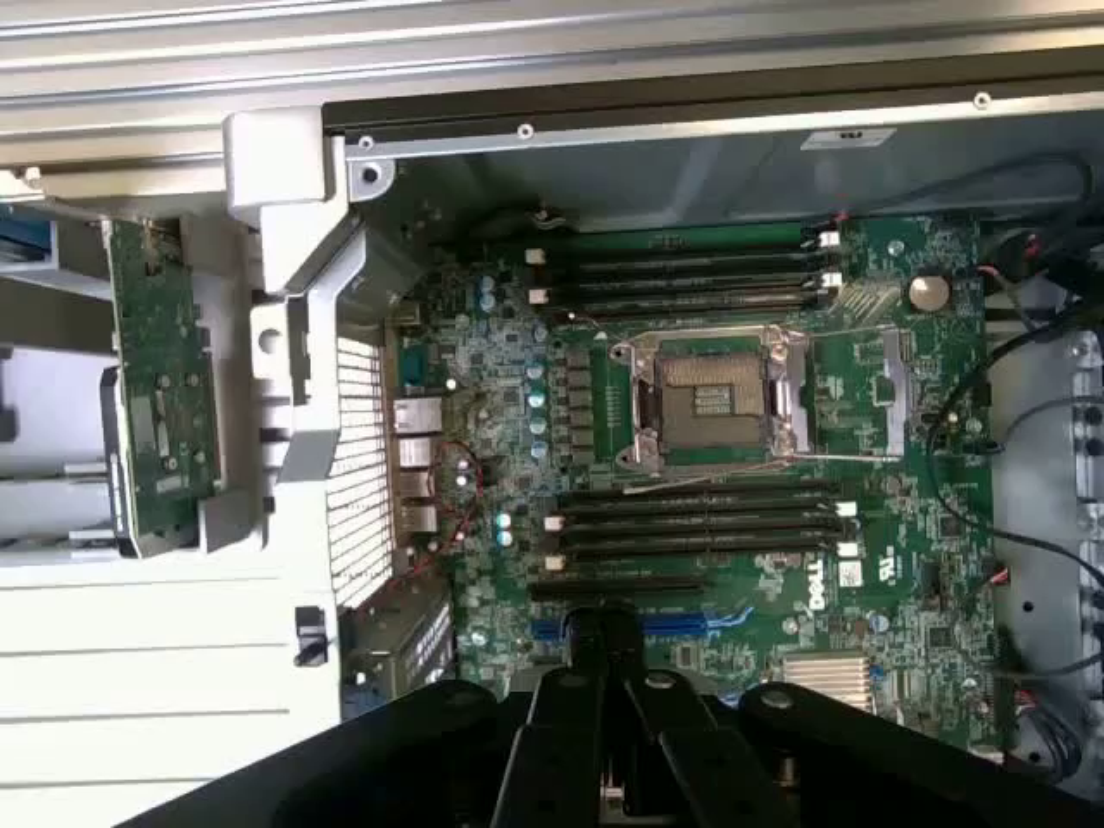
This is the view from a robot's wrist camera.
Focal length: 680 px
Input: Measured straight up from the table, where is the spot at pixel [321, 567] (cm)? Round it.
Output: 16 cm
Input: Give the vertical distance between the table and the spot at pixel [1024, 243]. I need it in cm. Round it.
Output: 3 cm
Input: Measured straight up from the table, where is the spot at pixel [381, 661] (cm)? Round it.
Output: 12 cm
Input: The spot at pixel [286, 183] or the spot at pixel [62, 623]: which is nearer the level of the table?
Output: The spot at pixel [62, 623]
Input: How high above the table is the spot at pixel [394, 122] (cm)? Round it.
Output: 16 cm
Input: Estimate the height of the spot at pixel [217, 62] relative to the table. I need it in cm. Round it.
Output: 0 cm
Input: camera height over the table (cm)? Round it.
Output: 37 cm
